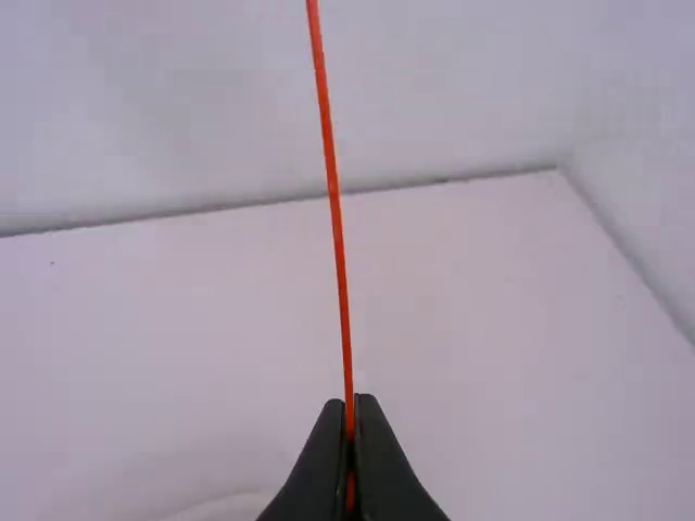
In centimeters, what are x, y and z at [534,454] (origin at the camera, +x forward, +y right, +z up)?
(41.4, 18.2, -18.5)

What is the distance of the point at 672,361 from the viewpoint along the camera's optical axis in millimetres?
536

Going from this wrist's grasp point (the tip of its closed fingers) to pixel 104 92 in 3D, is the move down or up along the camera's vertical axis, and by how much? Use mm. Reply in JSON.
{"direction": "up", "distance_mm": 167}

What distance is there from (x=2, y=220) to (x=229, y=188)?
20.4cm

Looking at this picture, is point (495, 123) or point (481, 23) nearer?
point (481, 23)

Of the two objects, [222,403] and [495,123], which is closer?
[222,403]

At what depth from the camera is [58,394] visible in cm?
32.8

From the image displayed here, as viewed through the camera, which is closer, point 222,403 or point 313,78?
point 222,403

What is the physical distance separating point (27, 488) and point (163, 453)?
87 mm

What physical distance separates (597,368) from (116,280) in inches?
20.75

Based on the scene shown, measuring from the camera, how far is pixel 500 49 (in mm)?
438

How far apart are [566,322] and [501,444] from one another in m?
0.192

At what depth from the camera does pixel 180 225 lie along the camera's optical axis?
1.449 ft

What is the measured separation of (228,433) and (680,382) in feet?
1.760

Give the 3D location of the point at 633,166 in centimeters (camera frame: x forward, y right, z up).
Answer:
(58.3, 39.3, 13.7)

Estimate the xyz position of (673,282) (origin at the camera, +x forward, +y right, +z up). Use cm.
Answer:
(56.2, 43.4, -2.3)

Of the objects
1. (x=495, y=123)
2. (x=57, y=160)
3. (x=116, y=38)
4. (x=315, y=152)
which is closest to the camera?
(x=116, y=38)

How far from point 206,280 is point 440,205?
316mm

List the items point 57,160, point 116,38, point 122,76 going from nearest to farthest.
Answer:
point 116,38 → point 122,76 → point 57,160

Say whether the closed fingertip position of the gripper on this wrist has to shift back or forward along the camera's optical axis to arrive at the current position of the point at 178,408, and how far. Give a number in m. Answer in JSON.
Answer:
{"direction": "forward", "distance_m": 0.252}

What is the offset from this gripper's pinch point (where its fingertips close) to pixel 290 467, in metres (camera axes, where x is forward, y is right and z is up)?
(0.252, -0.049, -0.130)

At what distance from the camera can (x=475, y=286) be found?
50.9 cm

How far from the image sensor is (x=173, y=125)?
0.367 metres

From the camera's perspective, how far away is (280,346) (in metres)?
0.400

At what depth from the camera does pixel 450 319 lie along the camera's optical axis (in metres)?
0.472

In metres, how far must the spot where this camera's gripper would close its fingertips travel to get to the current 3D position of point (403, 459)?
0.030

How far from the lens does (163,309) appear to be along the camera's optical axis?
387mm
